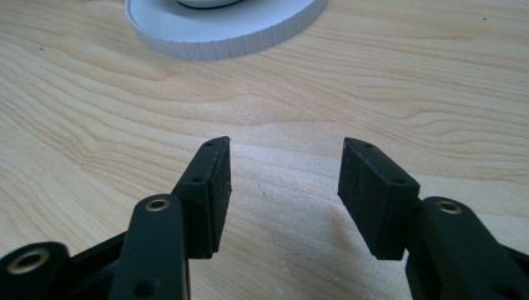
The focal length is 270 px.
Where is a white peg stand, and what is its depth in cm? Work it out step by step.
Location: (225, 33)
Endpoints: (136, 30), (302, 30)
Size in the image = 302 - 136 = 166 px
Real size ≈ 12.1 cm
Depth = focal length * real size / size in the image = 270 * 12.1 / 166 = 19.7 cm
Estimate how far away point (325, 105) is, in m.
0.153
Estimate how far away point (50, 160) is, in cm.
15.8
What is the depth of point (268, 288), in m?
0.107
